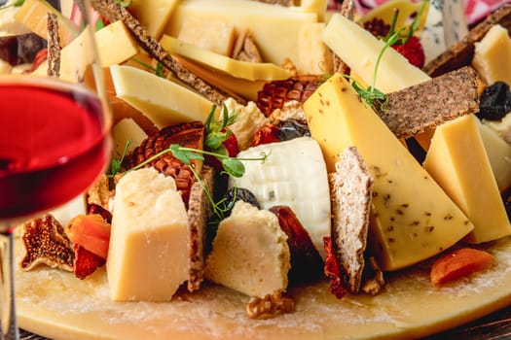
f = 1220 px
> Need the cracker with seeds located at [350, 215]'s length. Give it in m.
0.083m.
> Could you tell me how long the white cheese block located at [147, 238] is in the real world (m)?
0.074m.
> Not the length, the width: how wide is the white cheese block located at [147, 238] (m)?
0.043m.
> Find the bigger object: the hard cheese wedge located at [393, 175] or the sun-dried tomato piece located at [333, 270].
The hard cheese wedge.
